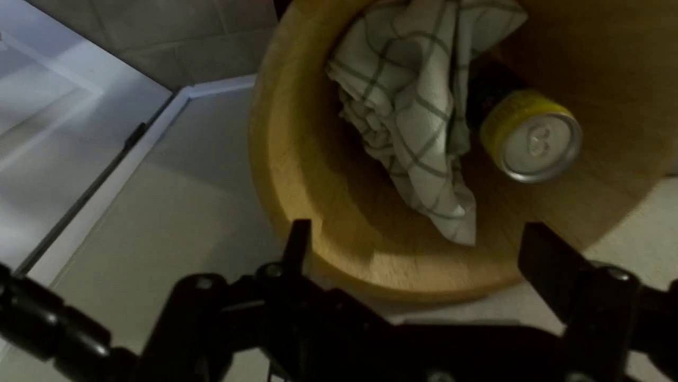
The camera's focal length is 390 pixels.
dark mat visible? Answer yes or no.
no
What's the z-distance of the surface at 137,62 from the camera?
roughly 100.1 cm
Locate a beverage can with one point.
529,135
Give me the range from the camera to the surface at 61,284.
roughly 49.9 cm
